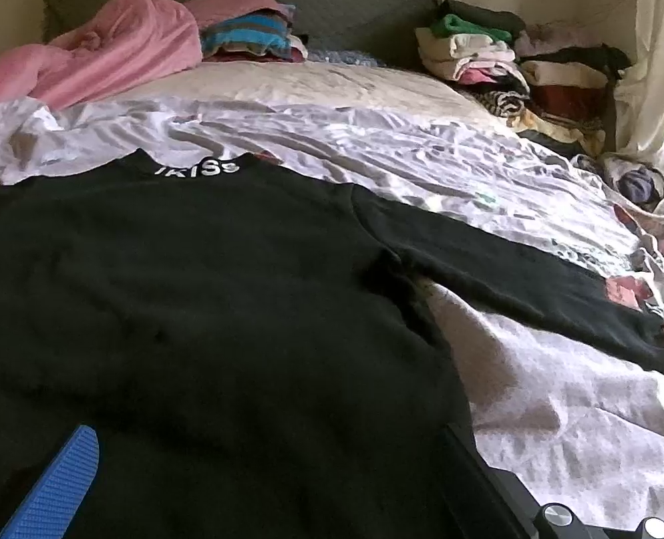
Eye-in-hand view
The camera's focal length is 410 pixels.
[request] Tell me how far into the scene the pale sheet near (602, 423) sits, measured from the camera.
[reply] About 21.8 cm
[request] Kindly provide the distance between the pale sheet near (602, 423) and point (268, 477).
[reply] About 21.9 cm
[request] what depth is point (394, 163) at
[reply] About 56.3 cm
